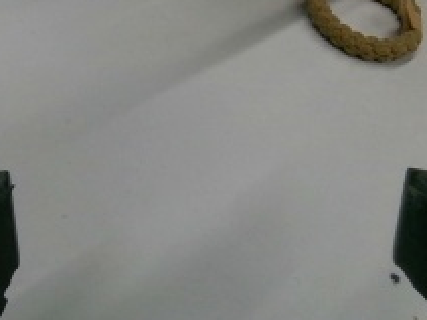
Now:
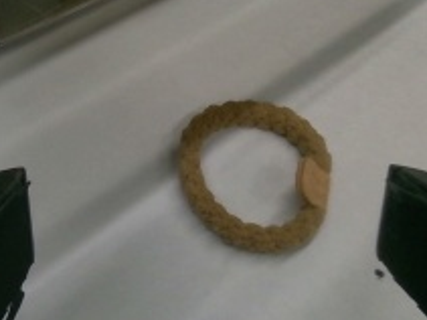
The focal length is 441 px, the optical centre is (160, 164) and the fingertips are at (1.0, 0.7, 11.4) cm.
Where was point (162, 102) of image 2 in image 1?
out of view
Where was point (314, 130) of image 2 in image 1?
out of view
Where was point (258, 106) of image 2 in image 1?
out of view
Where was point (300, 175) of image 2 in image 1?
[403, 8]
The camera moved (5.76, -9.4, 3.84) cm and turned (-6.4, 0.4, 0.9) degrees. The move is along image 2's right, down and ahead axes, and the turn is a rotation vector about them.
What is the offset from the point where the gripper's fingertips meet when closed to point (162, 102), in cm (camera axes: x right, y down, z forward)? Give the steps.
Match in image 1: out of view, so can't triangulate
Depth by eye ~ 16.9 cm
Right of the camera = (x - centre x) * depth / focal length = (162 - 160) * 16.9 / 441 = 0.1 cm
Down from the camera = (y - centre y) * depth / focal length = (102 - 164) * 16.9 / 441 = -2.4 cm
From the fingertips = (right, down, depth) - fingertips = (0.1, -2.4, 16.9) - (1.0, 0.7, 11.4) = (-0.9, -3.1, 5.5) cm
Between the fingers? no
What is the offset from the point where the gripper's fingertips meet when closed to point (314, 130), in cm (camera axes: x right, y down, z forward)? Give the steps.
Match in image 1: out of view, so can't triangulate
Depth by eye ~ 15.9 cm
Right of the camera = (x - centre x) * depth / focal length = (314 - 160) * 15.9 / 441 = 5.6 cm
Down from the camera = (y - centre y) * depth / focal length = (130 - 164) * 15.9 / 441 = -1.2 cm
From the fingertips = (right, down, depth) - fingertips = (5.6, -1.2, 15.9) - (1.0, 0.7, 11.4) = (4.6, -1.9, 4.5) cm
Between the fingers? no
